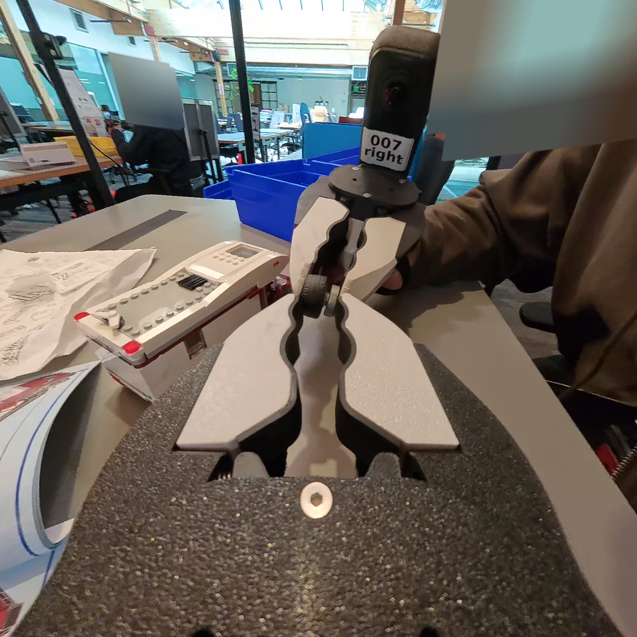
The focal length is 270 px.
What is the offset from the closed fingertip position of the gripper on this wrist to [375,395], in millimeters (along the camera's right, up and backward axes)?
(16, -32, 69)

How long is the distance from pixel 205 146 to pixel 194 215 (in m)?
1.46

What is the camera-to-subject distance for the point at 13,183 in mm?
1313

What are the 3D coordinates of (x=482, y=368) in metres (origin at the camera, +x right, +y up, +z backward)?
(0.157, -0.048, -0.255)

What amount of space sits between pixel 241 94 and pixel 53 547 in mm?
1699

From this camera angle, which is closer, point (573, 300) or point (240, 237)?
point (573, 300)

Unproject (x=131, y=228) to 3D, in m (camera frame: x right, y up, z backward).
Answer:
(-0.364, 0.176, -0.521)

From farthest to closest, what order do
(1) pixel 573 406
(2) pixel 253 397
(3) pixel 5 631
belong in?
(1) pixel 573 406 → (3) pixel 5 631 → (2) pixel 253 397

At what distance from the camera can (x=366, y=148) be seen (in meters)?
0.22

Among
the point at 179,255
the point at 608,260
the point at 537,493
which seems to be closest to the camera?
the point at 537,493

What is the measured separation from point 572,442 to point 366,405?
22.6cm

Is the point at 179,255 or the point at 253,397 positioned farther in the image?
the point at 179,255

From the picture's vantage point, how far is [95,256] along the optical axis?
15.45 inches

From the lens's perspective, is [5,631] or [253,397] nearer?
[253,397]

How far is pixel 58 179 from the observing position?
5.500ft

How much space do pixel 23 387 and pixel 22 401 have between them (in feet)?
0.12

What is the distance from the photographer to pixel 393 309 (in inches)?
12.87

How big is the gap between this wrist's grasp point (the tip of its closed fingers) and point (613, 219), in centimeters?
26.8

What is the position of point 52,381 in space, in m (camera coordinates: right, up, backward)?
(-0.202, -0.048, -0.203)

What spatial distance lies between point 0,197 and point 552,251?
7.079 feet

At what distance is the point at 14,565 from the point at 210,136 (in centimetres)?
210.5

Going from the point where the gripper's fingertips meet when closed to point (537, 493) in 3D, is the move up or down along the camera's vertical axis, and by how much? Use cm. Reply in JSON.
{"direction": "down", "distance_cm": 4.6}

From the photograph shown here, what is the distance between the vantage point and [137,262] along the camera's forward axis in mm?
368

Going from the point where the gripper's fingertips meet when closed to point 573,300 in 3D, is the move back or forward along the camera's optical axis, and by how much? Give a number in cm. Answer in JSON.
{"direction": "forward", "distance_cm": 12.8}

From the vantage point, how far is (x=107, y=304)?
19.1 cm

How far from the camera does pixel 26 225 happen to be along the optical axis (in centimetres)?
269.6

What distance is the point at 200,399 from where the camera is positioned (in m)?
0.07
